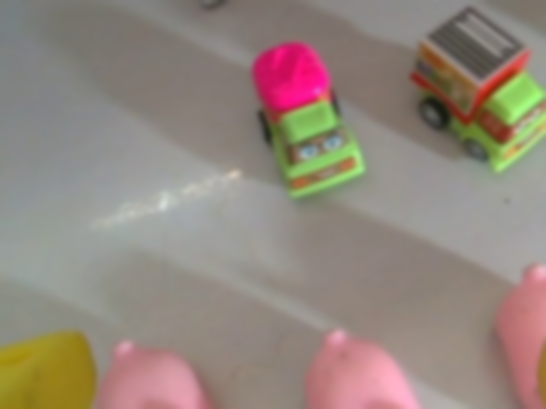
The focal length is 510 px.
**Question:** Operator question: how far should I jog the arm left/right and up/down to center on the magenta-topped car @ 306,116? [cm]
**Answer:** left: 0.2 cm; up: 1.2 cm

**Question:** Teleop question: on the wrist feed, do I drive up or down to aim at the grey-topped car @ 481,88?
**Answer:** up

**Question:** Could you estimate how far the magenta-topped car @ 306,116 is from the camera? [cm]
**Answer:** about 17.4 cm

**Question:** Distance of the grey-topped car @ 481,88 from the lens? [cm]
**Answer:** about 16.8 cm

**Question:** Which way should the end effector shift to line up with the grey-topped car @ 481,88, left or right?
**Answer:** right

